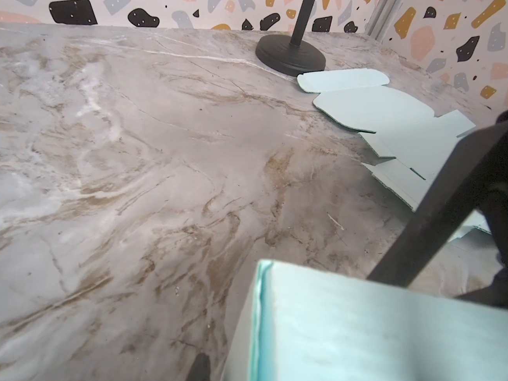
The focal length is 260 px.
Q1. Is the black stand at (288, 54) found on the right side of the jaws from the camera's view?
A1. Yes

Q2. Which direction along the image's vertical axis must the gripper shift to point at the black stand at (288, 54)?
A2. Up

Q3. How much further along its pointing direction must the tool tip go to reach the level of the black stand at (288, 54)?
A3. 39.4 centimetres

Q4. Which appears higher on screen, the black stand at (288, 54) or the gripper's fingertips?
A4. The black stand at (288, 54)

